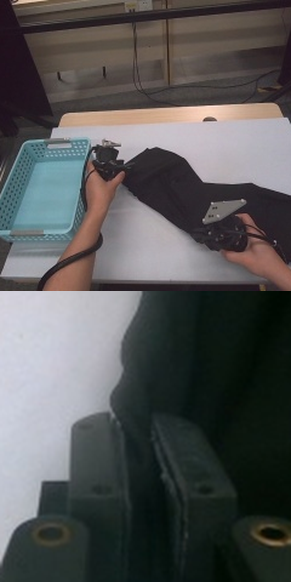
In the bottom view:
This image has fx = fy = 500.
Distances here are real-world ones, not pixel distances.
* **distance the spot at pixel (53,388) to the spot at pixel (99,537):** 3 in
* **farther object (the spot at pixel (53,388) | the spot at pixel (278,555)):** the spot at pixel (53,388)
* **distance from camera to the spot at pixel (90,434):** 4 in
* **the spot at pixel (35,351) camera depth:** 6 in
